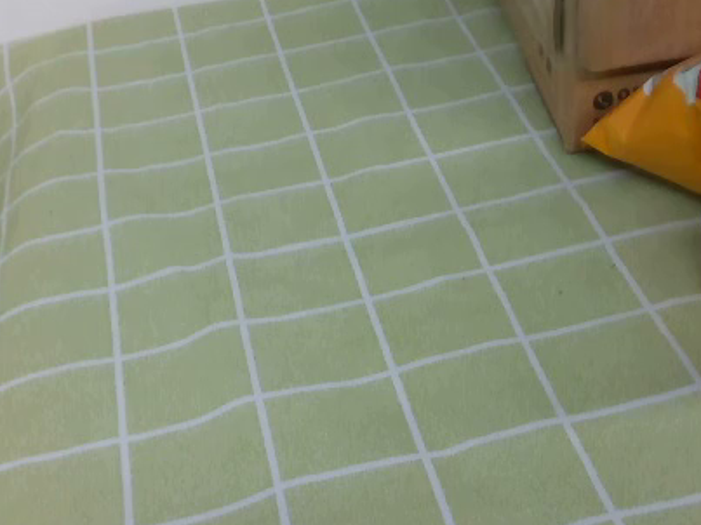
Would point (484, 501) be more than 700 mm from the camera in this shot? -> Nope.
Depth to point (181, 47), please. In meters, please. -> Point (181, 47) sits about 0.602 m away.
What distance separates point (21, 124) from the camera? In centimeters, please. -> 56.7 cm, roughly.
